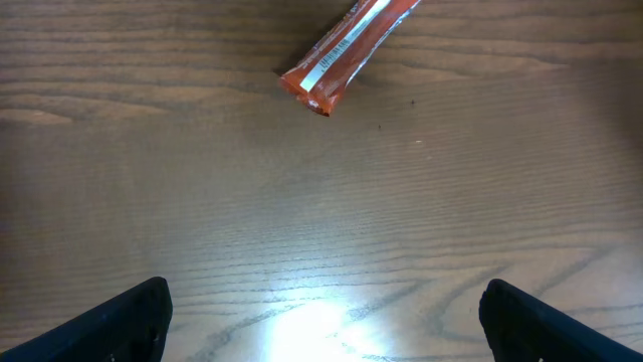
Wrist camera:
How distant is the thin orange snack bar at <315, 80> from the gripper fingertips in inches? Round it.
Answer: It's 8 in.
